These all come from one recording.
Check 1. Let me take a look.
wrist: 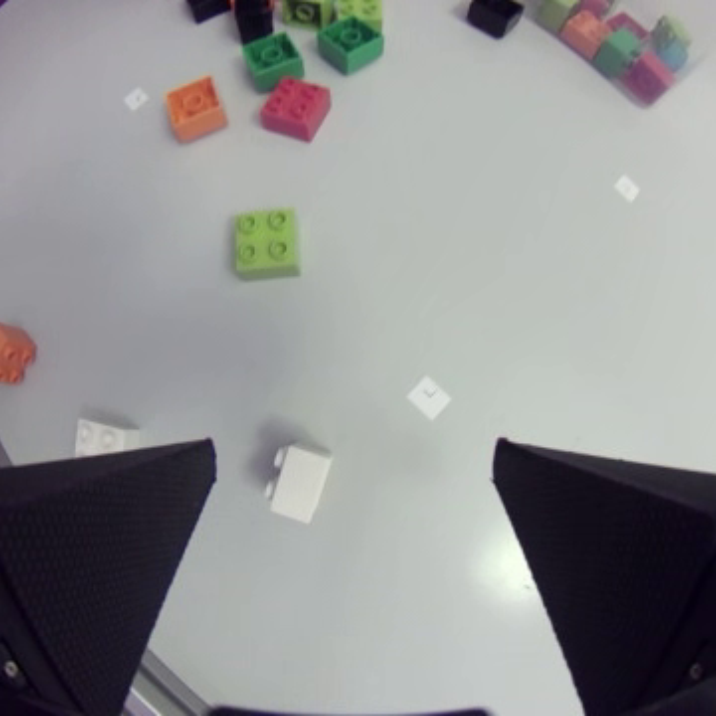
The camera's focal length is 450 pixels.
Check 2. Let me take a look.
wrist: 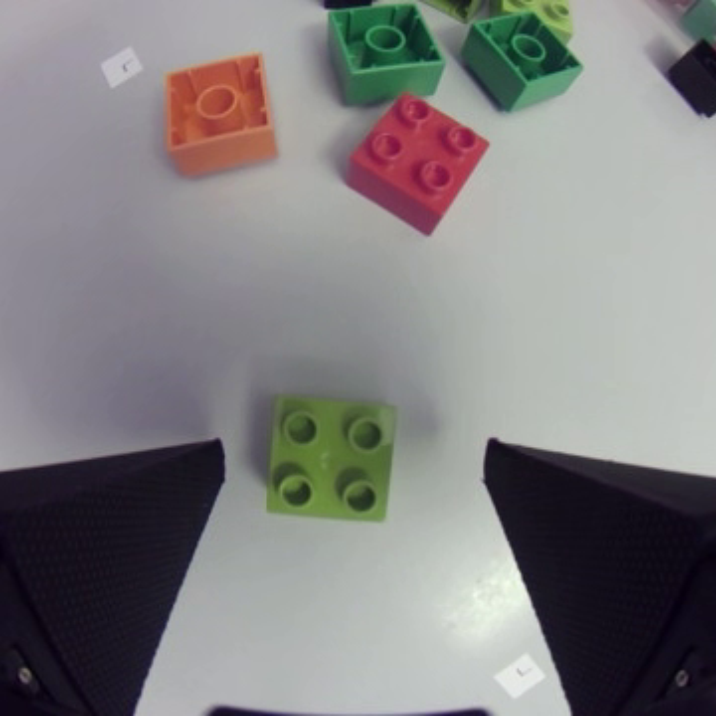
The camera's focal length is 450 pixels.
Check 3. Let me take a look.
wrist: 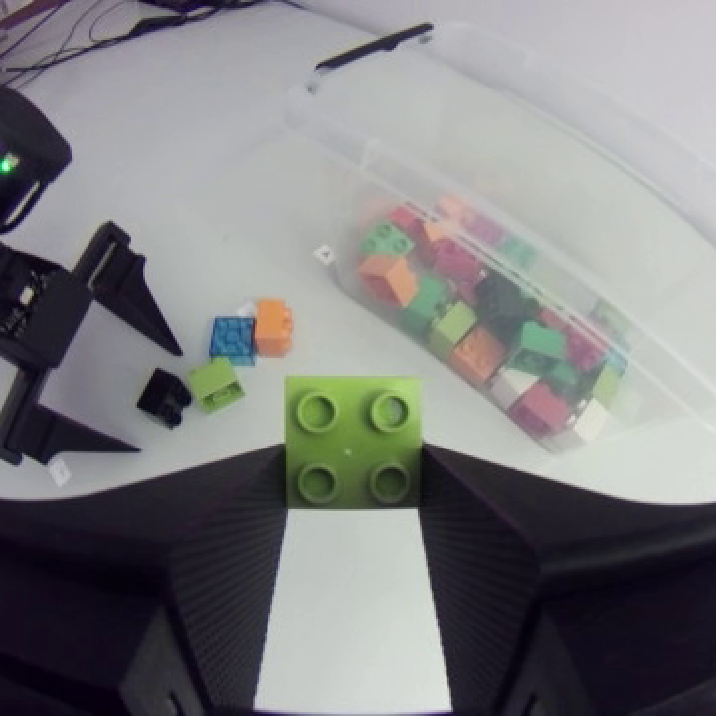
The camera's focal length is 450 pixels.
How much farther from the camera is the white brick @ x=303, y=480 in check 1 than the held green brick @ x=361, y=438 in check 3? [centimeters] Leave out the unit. 9.8
